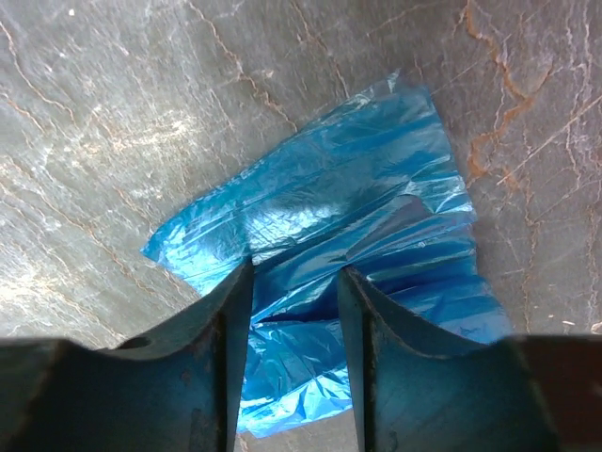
Prompt: How much distance separates the camera from point [275, 124]? Use millimeters.
Response: 120 millimeters

Prompt: Need depth of point [183, 249] from the camera. Use millimeters.
Response: 138 millimeters

Prompt: Between point [80, 82] and point [591, 330], how much farther out is the latter? Use millimeters.
Response: 83 millimeters

Prompt: I'm trying to figure out if point [365, 329] or point [553, 31] is closer to the camera. Which?
Response: point [365, 329]

Prompt: Looking at this photo, what's the depth of point [399, 137]? Use millimeters.
Response: 121 millimeters

